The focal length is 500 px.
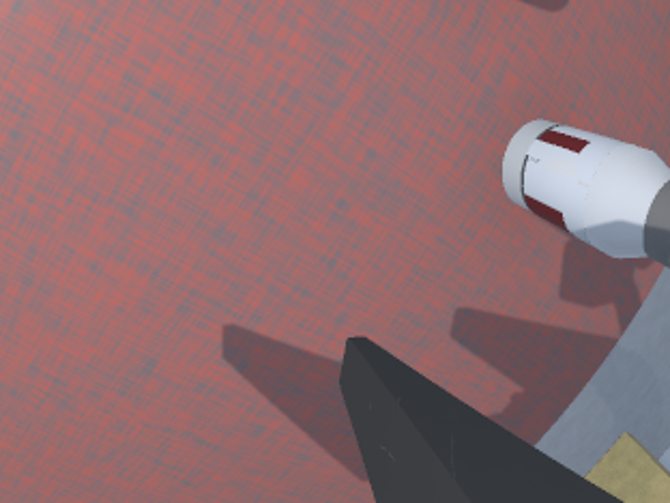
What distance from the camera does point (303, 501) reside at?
11.31 inches

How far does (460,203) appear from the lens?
228mm

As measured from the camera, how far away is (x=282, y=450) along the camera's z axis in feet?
0.857

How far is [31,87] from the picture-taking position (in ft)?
0.501

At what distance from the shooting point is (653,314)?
168.6cm

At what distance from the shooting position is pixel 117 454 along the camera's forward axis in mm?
235

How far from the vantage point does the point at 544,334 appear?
286 mm

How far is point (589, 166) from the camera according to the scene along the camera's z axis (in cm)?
17.8

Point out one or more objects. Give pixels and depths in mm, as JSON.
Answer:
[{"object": "bottle", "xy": [606, 194], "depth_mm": 167}]
